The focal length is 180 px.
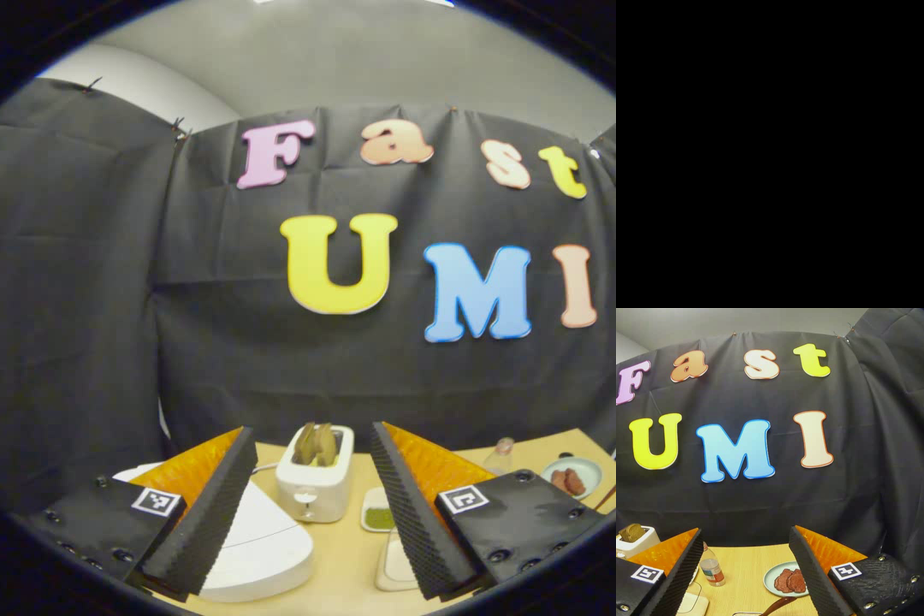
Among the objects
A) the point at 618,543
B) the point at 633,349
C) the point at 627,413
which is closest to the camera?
the point at 618,543

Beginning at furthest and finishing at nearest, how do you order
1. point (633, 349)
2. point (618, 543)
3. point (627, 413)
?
point (633, 349), point (627, 413), point (618, 543)

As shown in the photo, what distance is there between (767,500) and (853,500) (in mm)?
459

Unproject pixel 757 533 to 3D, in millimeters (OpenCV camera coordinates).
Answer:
(-50, 410, 813)

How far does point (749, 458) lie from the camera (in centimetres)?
81.8

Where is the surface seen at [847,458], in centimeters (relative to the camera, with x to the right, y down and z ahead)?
(40.4, -1.8, 84.1)

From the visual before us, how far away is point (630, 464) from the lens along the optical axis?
72.9 centimetres

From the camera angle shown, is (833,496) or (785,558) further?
(833,496)

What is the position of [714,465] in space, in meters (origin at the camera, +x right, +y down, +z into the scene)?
(-0.266, 0.020, 0.804)

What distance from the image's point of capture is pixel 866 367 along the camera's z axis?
80.2cm

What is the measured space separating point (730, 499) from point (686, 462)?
0.30 m

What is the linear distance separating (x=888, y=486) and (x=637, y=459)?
1.34 meters

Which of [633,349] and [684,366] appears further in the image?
[633,349]

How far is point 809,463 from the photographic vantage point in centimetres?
83.4

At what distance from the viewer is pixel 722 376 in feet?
2.67

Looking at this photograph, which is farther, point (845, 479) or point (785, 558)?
point (845, 479)

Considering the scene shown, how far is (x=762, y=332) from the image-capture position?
860mm

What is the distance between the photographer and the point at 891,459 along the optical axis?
724 mm

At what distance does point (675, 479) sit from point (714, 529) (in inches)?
14.01

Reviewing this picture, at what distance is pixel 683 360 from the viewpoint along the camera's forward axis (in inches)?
30.68

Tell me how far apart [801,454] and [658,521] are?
872mm

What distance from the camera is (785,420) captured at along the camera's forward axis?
837 millimetres

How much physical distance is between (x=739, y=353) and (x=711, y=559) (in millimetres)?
1139
